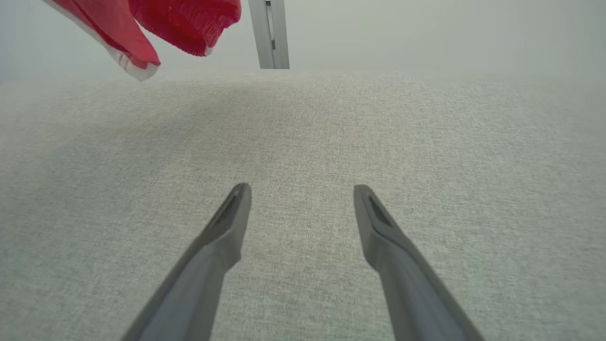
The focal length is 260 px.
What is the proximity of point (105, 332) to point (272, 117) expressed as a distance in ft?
0.633

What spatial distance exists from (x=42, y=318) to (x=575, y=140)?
0.386 m

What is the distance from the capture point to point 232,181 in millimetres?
186

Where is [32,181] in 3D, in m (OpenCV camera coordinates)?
(-0.225, 0.010, 0.202)

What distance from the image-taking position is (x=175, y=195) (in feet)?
0.589

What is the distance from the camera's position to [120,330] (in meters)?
0.123

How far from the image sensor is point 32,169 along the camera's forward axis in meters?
0.214

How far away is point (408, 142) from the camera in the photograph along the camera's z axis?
211 mm

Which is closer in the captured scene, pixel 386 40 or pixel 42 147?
pixel 42 147

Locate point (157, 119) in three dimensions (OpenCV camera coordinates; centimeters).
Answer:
(-14.7, -5.2, 25.5)

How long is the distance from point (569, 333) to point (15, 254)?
0.311 m

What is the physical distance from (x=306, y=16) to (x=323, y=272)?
0.581 metres

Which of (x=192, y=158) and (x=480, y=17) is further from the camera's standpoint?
(x=480, y=17)

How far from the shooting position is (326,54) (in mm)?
614

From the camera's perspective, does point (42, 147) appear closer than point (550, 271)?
No

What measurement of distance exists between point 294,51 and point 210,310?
0.641 meters

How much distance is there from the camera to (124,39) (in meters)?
0.126

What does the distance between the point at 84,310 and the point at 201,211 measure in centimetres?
7.9

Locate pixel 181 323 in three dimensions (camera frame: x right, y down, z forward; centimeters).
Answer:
(-2.7, 3.4, 5.7)

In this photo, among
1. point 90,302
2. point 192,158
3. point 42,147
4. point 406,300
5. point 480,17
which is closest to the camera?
point 406,300

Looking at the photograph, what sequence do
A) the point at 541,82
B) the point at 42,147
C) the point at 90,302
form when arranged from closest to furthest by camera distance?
the point at 90,302 → the point at 42,147 → the point at 541,82

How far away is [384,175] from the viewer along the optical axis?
185 millimetres

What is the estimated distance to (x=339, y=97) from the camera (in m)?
0.273
